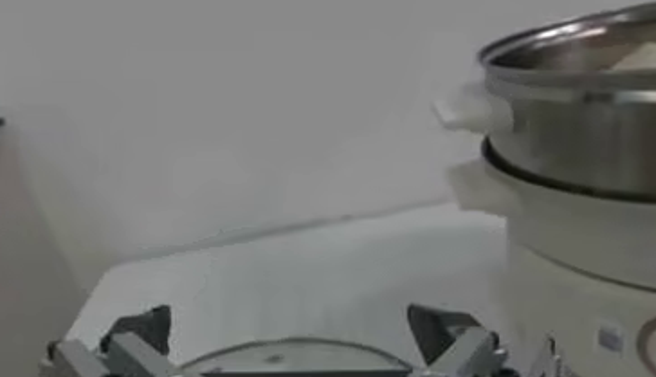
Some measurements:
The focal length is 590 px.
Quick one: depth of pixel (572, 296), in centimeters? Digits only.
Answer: 39.8
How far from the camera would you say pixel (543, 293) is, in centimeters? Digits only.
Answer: 42.3
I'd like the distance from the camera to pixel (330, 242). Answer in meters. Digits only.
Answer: 0.715
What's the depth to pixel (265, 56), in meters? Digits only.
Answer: 0.701
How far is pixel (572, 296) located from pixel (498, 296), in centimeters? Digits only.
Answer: 15.3
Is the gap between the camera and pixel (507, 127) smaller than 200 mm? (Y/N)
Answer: N
